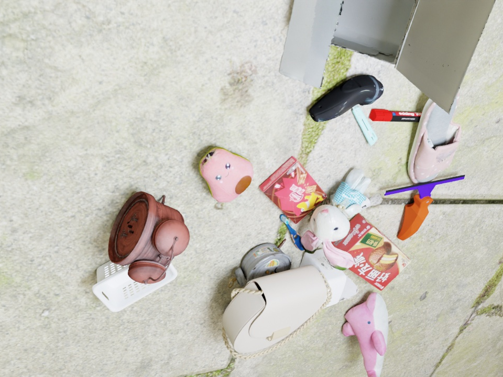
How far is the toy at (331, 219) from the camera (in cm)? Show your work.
Edges: (369, 178), (327, 260)
True size parallel to the image plane ≈ 18.5 cm
Apparent size = √((369 - 327)² + (260 - 178)²) = 92 px
Focal length ≈ 480 px
Distance from the camera = focal length × true size / apparent size = 480 × 18.5 / 92 = 96.5 cm
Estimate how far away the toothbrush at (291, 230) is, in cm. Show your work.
Edges: (282, 213), (303, 250)
True size parallel to the image plane ≈ 9.1 cm
Apparent size = √((303 - 282)² + (250 - 213)²) = 43 px
Distance from the camera = focal length × true size / apparent size = 480 × 9.1 / 43 = 101.6 cm
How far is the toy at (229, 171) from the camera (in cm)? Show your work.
Edges: (205, 153), (243, 191)
True size parallel to the image plane ≈ 9.1 cm
Apparent size = √((243 - 205)² + (191 - 153)²) = 54 px
Distance from the camera = focal length × true size / apparent size = 480 × 9.1 / 54 = 80.9 cm
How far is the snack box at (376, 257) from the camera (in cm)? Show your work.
Edges: (349, 222), (404, 268)
True size parallel to the image plane ≈ 17.3 cm
Apparent size = √((404 - 349)² + (268 - 222)²) = 72 px
Distance from the camera = focal length × true size / apparent size = 480 × 17.3 / 72 = 115.3 cm
